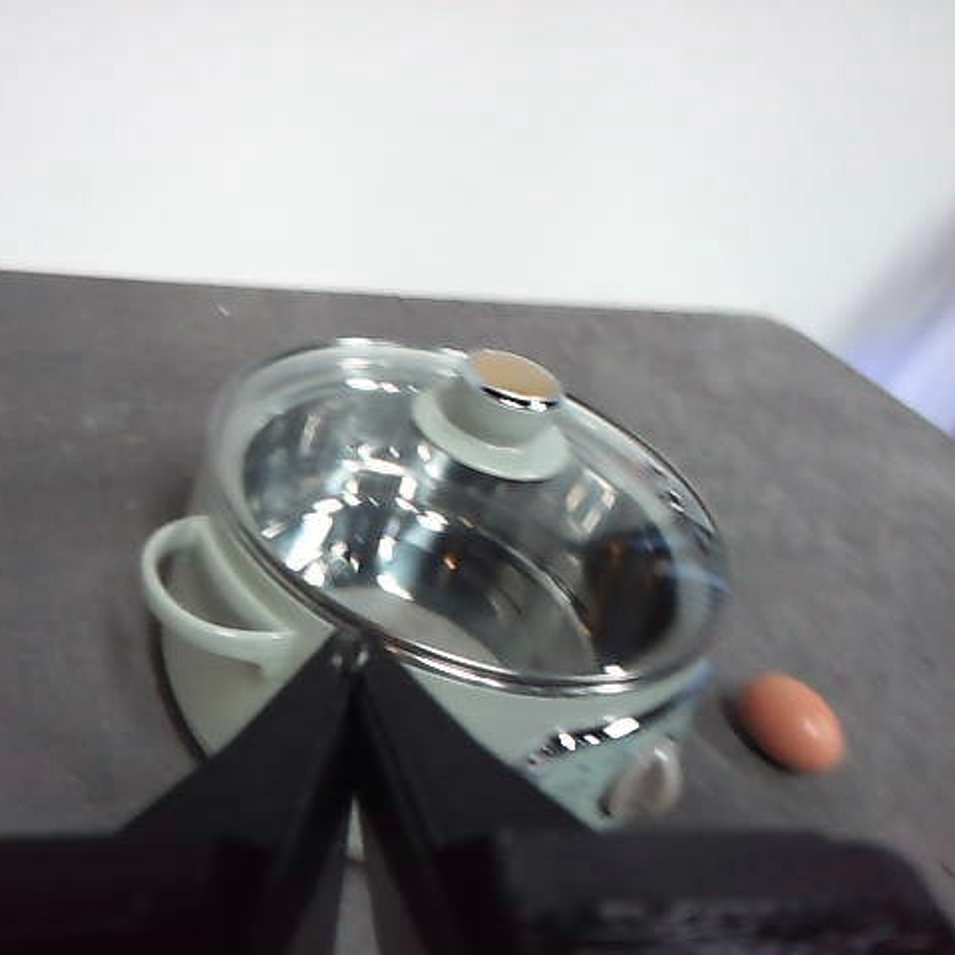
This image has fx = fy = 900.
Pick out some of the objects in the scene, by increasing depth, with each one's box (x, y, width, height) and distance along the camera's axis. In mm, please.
- white pot: [141, 342, 579, 486], 340 mm
- glass pot lid: [211, 340, 513, 350], 474 mm
- brown egg: [738, 672, 108, 100], 495 mm

